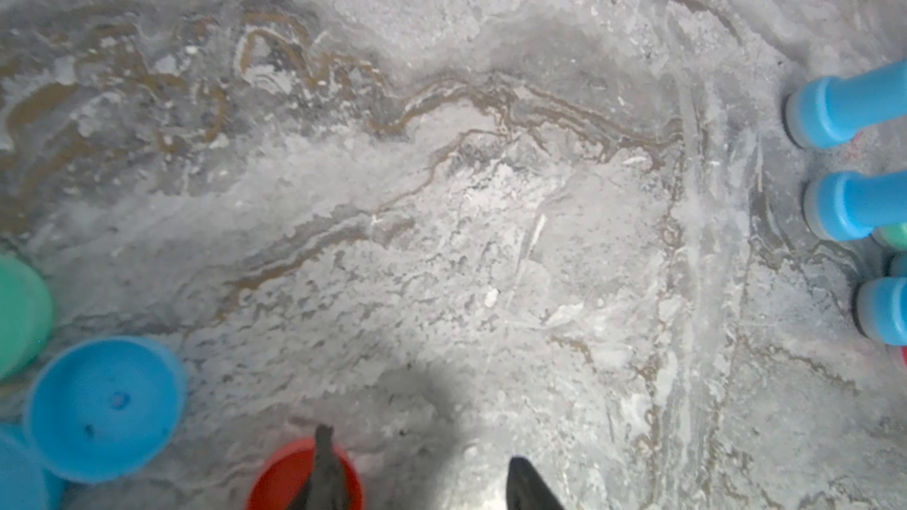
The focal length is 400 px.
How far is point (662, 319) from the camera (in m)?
0.135
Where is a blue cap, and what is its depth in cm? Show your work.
Pixel: (106, 396)
Edges: (68, 349), (146, 463)
Apparent span = sqrt((146 - 68)^2 + (463 - 349)^2) = 138 px
Physical span ≈ 2.6 cm
Distance from the camera = focal length * physical span / apparent span = 400 * 2.6 / 138 = 7.5 cm
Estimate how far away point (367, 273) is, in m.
0.105
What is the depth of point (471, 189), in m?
0.117
